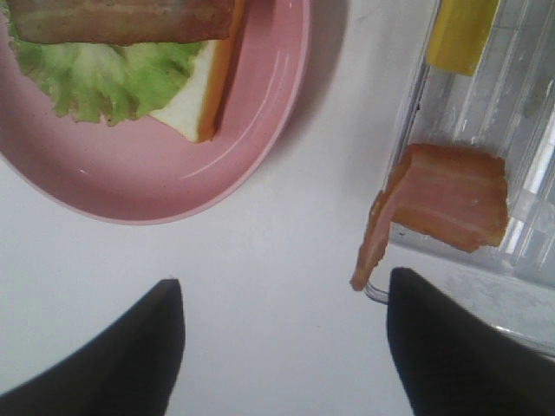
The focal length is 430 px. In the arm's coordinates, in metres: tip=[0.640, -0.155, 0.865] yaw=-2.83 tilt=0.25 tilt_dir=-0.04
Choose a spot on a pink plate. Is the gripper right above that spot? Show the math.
Pink plate: at (132, 172)
Where the gripper would land: (325, 192)
Offset right in the image ≈ -0.112 m
Offset up in the image ≈ 0.004 m
Image right, in the arm's axes = (cos(yaw), sin(yaw)) = (cos(-2.83), sin(-2.83)) = (-0.952, -0.307)
Image up, in the arm's axes = (-sin(yaw), cos(yaw)) = (0.307, -0.952)
Move = offset right × image right + offset up × image up = -0.112 × (-0.952, -0.307) + 0.004 × (0.307, -0.952) = (0.108, 0.031) m
Target = tip + move = (0.640, -0.155) + (0.108, 0.031) = (0.748, -0.124) m
Length of the move = √(0.108² + 0.031²) = 0.112 m
Lined up (within 0.02 m)? 0.112 ≥ 0.02, so no
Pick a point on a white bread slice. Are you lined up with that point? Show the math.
White bread slice: at (192, 110)
Where the gripper would land: (325, 192)
Offset right in the image ≈ -0.066 m
Offset up in the image ≈ 0.043 m
Image right, in the arm's axes = (cos(yaw), sin(yaw)) = (cos(-2.83), sin(-2.83)) = (-0.952, -0.307)
Image up, in the arm's axes = (-sin(yaw), cos(yaw)) = (0.307, -0.952)
Move = offset right × image right + offset up × image up = -0.066 × (-0.952, -0.307) + 0.043 × (0.307, -0.952) = (0.076, -0.021) m
Target = tip + move = (0.640, -0.155) + (0.076, -0.021) = (0.716, -0.176) m
Length of the move = √(0.076² + (-0.021)²) = 0.079 m
Lined up (within 0.02 m)? 0.079 ≥ 0.02, so no
